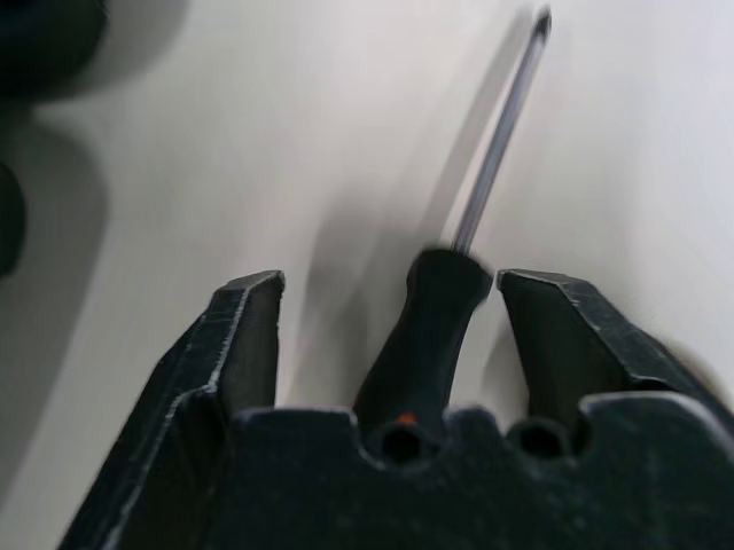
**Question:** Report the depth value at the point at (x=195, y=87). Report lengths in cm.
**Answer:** 12.7

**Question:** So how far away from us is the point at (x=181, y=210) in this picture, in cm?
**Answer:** 11.9

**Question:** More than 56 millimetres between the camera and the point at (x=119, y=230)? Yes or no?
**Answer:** yes

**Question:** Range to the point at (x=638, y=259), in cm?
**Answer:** 12.8

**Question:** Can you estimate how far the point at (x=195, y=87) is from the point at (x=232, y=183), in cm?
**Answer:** 3.1

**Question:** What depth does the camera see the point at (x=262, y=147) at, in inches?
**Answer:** 4.9

